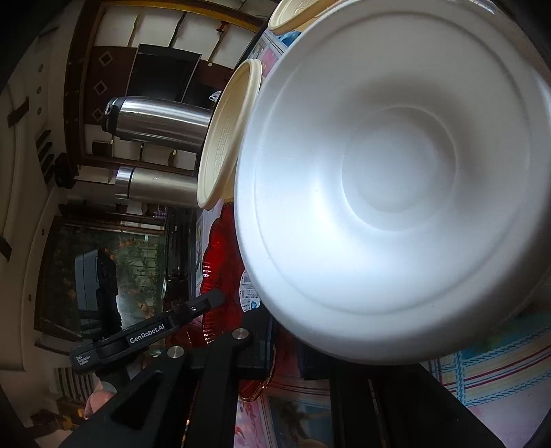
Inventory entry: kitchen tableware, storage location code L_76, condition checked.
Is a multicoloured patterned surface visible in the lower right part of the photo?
Yes, a multicoloured patterned surface is visible there.
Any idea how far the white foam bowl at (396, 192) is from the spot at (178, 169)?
about 317.2 centimeters
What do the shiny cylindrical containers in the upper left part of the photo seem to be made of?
They seem to be made of metal.
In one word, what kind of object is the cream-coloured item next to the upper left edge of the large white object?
Bowl
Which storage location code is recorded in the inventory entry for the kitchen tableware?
Location code L_76
